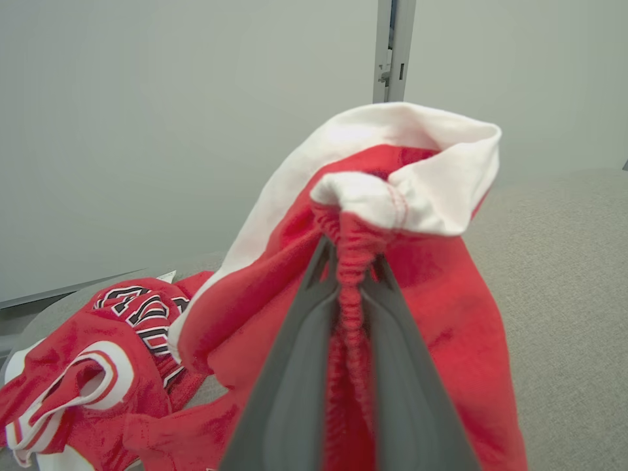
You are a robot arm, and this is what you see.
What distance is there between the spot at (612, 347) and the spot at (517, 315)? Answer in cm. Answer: approx 9.8 cm
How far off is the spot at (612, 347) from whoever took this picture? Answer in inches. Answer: Estimated at 11.9 in.
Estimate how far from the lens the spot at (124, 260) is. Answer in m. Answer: About 0.816 m.
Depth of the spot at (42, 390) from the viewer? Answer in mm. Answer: Roughly 271 mm from the viewpoint.
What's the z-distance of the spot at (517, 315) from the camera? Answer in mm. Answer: 338 mm, roughly.
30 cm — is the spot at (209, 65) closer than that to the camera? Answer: no
